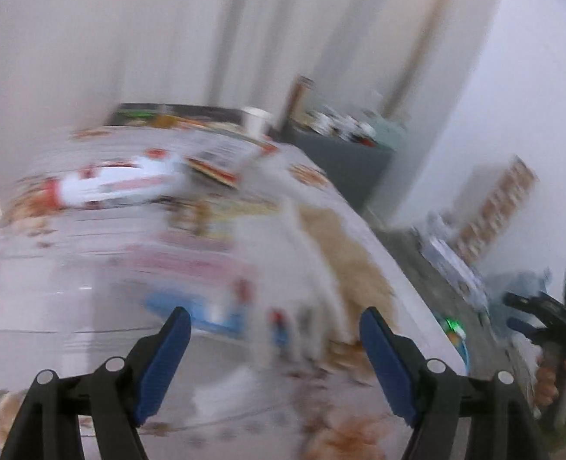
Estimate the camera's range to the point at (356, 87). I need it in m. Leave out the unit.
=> 1.205
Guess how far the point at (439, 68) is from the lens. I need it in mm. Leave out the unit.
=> 1030
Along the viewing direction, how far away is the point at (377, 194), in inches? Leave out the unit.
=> 59.5
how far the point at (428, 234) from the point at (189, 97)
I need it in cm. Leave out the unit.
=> 148.8
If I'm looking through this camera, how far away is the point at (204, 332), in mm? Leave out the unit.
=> 228
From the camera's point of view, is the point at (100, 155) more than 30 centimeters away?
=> Yes
